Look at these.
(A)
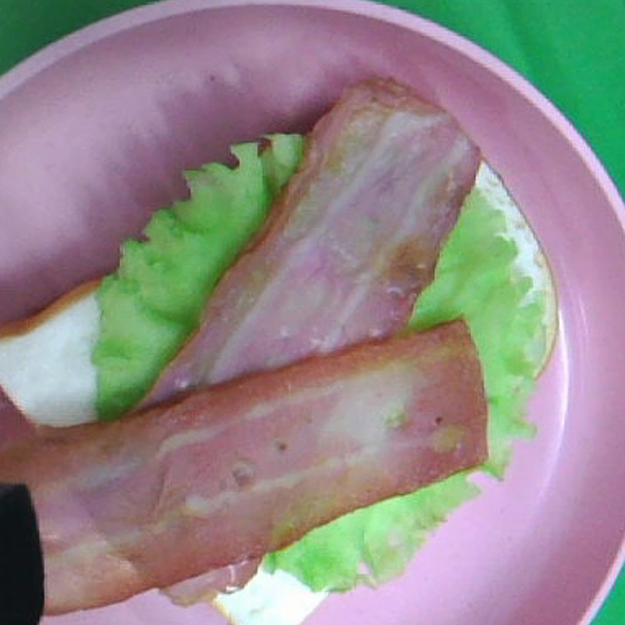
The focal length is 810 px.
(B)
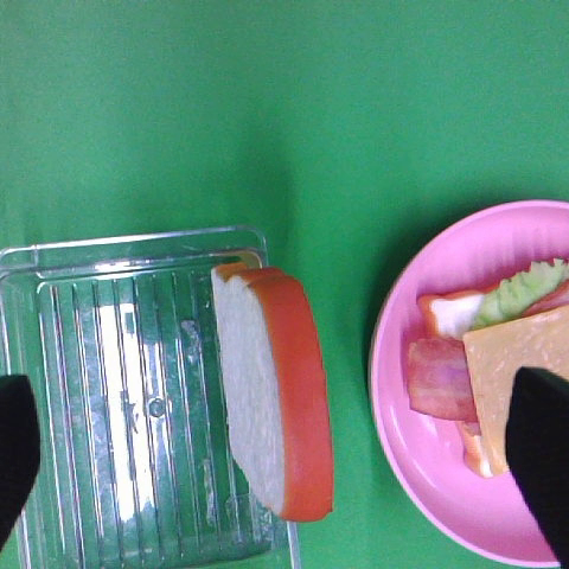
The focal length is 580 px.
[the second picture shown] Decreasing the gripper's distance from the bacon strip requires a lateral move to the right.
